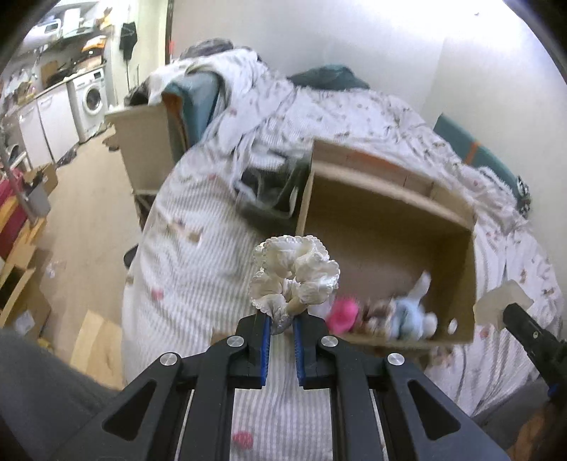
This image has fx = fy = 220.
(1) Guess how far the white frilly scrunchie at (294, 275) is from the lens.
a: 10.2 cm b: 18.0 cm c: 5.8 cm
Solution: a
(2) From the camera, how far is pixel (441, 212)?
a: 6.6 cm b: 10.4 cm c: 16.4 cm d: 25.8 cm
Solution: d
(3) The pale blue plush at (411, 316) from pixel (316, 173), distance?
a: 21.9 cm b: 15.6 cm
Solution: a
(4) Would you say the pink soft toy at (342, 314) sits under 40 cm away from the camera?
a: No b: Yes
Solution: b
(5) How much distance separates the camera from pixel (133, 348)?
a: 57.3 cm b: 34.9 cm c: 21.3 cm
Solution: c
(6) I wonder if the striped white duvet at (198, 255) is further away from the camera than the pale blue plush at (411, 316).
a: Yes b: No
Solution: a
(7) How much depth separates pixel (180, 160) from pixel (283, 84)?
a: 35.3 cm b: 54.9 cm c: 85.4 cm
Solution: b
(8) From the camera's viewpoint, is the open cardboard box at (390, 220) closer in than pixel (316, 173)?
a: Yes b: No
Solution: b
